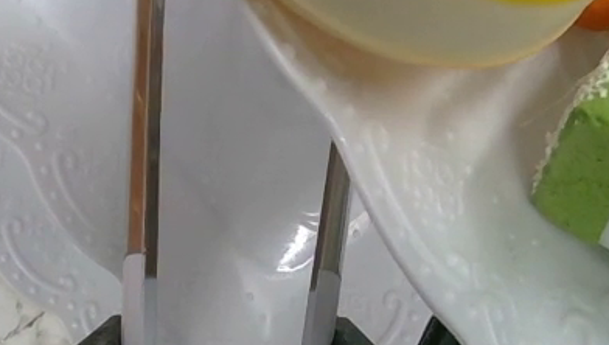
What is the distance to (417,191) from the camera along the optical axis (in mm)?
85

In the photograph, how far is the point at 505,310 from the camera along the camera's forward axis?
0.09 metres

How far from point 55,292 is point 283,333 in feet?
0.46

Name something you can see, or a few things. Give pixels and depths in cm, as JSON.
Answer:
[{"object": "white embossed plastic plate", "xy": [2, 98], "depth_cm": 18.1}]

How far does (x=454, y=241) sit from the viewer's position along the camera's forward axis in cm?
8.7

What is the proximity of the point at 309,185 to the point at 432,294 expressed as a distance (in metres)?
0.14

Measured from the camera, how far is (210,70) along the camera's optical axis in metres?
0.21

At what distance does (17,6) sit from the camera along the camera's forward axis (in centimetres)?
18.9

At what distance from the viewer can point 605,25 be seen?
3.93 inches

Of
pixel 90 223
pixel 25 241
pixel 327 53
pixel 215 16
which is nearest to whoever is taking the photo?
pixel 327 53

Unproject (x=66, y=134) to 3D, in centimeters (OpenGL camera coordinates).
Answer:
(-6.7, 1.1, -18.7)

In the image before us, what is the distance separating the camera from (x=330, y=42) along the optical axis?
0.08 meters

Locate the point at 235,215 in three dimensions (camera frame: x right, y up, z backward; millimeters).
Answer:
(-22, -14, -211)

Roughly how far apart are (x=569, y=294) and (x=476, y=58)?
0.130ft

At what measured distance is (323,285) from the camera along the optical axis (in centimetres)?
13.9

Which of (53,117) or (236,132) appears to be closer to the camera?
(53,117)

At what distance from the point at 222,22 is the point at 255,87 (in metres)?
0.02

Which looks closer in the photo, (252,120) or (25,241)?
(252,120)
